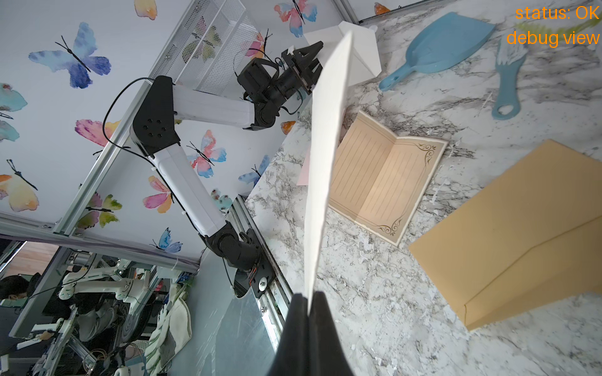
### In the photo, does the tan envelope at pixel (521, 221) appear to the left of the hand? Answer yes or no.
no

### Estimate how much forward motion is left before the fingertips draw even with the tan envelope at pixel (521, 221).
15.1 cm

